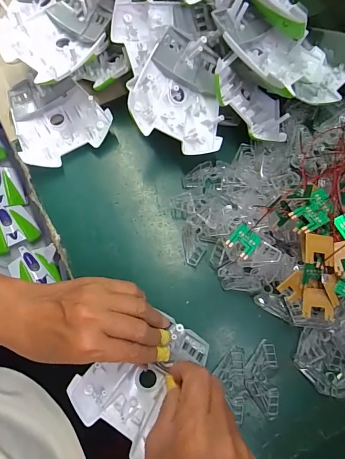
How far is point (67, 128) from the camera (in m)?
0.374
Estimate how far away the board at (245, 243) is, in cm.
32.0
